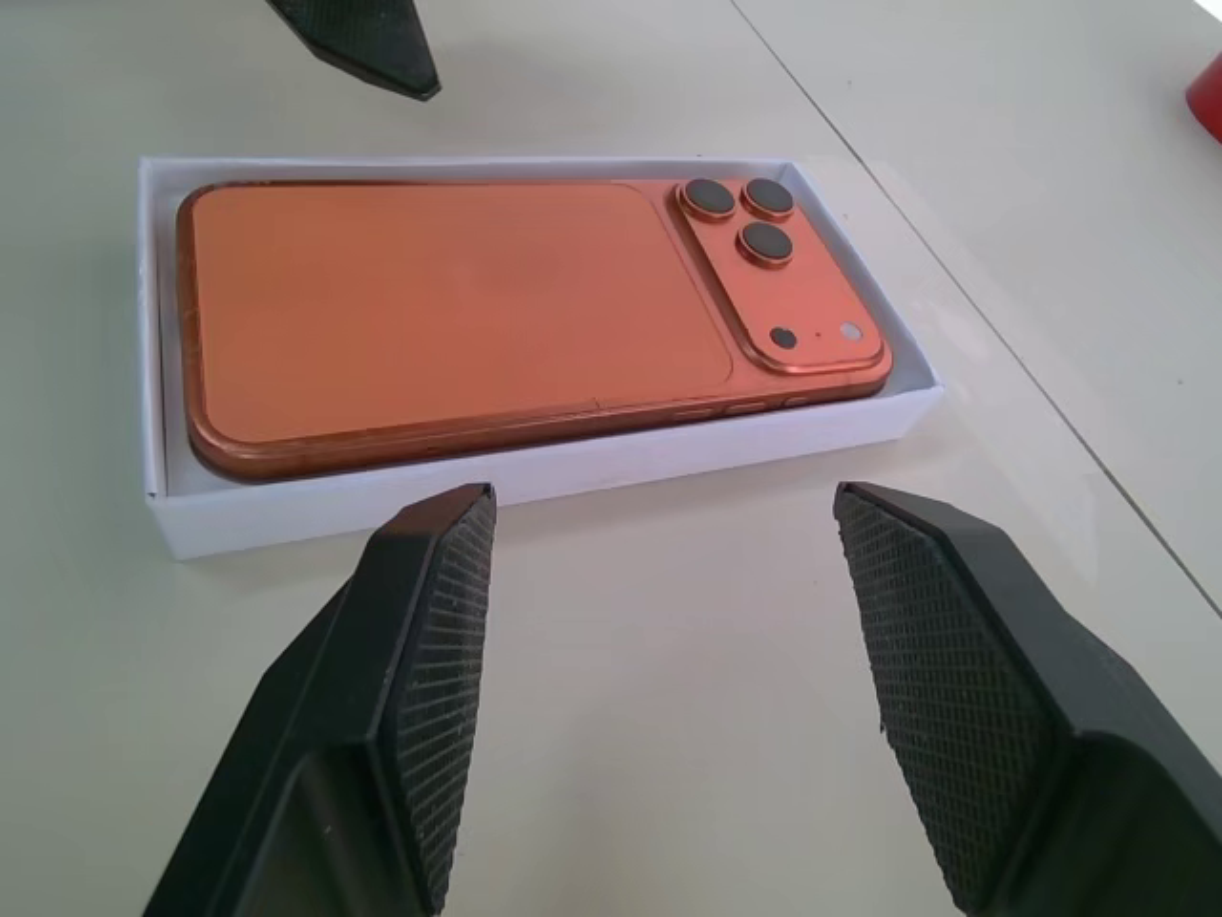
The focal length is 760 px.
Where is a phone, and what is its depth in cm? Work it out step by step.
Pixel: (711, 287)
Edges: (182, 336), (853, 289)
Apparent size = √((853 − 182)² + (336 − 289)²) = 673 px
Physical size ≈ 16.8 cm
Depth = focal length × physical size / apparent size = 760 × 16.8 / 673 = 19.0 cm
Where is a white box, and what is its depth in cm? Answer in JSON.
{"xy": [210, 514], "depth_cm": 13.9}
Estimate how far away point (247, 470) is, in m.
0.143
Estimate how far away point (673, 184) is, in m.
0.225
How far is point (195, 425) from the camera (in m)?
0.141
